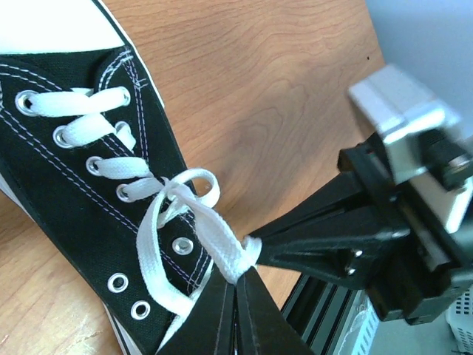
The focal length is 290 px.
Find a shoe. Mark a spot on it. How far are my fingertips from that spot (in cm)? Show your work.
Where the fingertips would meet: at (235, 283), depth ~ 9.5 cm
Shoe: at (89, 147), depth ~ 11.8 cm
Ahead = object depth - fingertip depth = 11.8 - 9.5 = 2.3 cm
Right of the fingertips ~ -6.0 cm
Down from the fingertips ~ -4.7 cm
Straight-line distance = sqrt(ahead**2 + right**2 + down**2) = sqrt(2.3**2 + (-6.0)**2 + (-4.7)**2) = 8.0 cm
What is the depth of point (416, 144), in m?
0.12
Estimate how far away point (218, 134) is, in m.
0.23
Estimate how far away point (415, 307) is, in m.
0.15
